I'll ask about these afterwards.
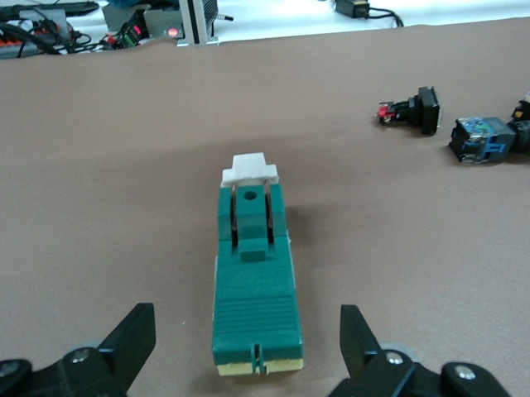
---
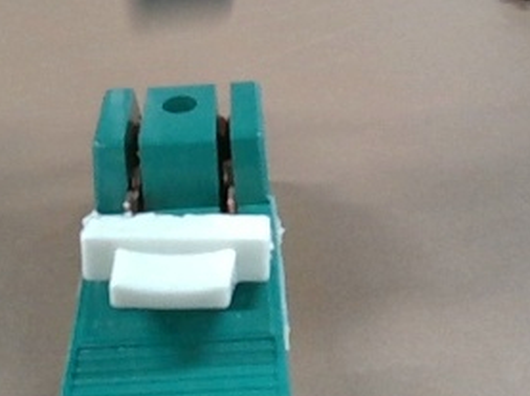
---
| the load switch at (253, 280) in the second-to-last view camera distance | 17.5 cm |
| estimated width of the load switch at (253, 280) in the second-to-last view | 4.4 cm |
